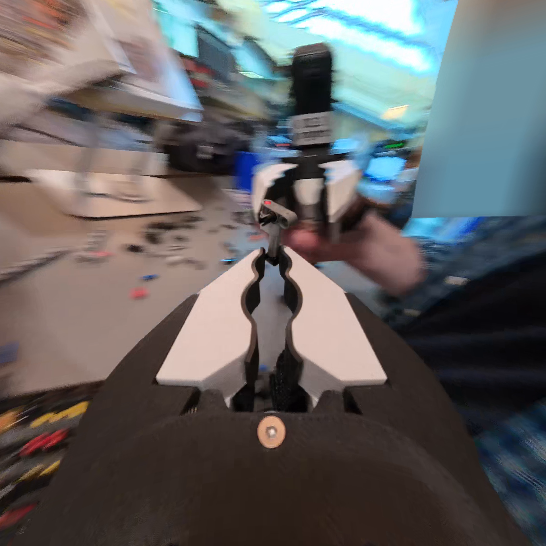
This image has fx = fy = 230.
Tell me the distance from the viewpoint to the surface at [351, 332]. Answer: Roughly 0.078 m
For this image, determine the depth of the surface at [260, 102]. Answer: Roughly 0.739 m
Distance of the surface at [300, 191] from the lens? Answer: Roughly 0.229 m
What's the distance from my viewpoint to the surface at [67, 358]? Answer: Roughly 0.192 m
